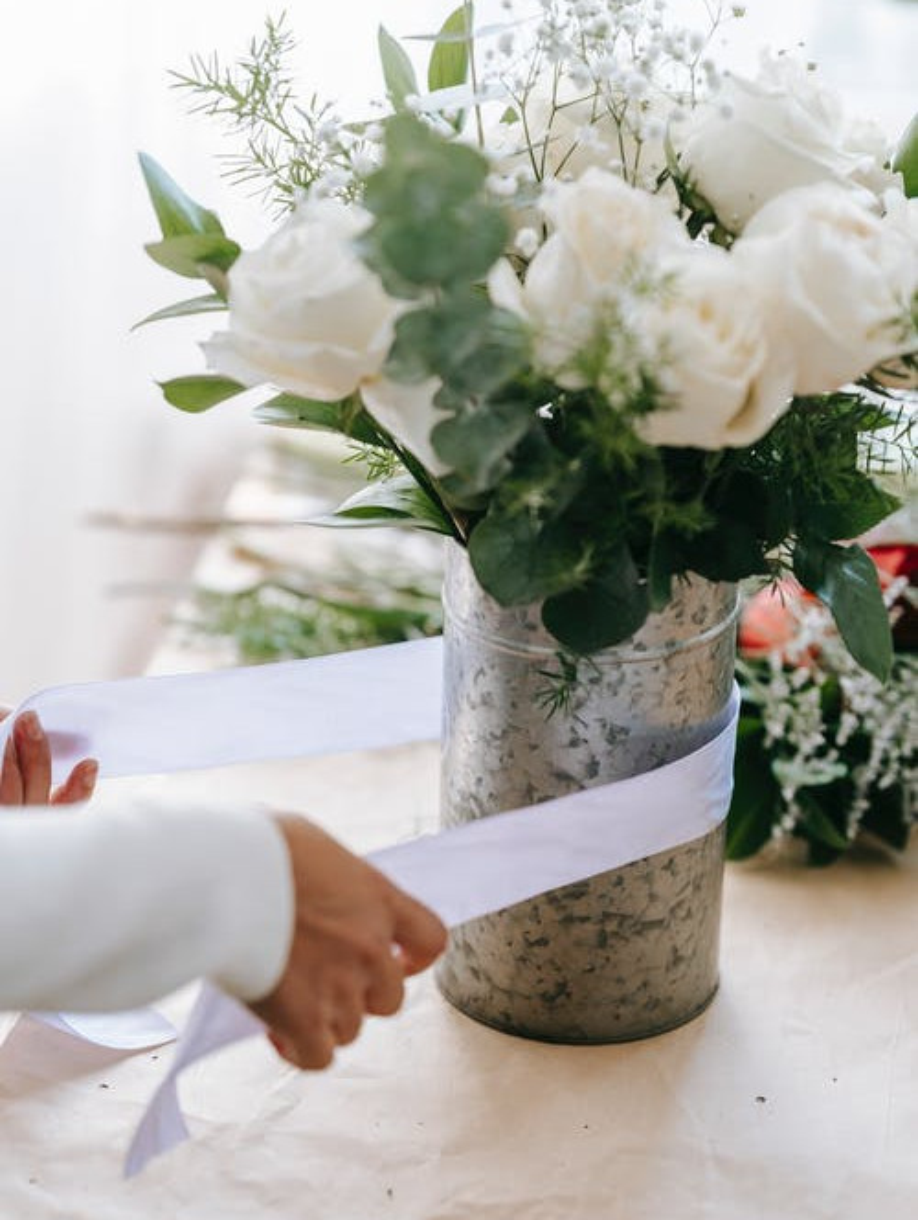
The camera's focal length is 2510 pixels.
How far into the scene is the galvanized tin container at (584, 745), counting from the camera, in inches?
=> Roughly 39.8 in.
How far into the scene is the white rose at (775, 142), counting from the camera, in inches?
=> Roughly 36.4 in.
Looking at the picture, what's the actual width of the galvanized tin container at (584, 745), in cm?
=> Roughly 11.4 cm.
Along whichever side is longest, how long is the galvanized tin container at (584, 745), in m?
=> Roughly 0.179 m.
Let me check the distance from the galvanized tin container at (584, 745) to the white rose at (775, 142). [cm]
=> Roughly 25.1 cm.
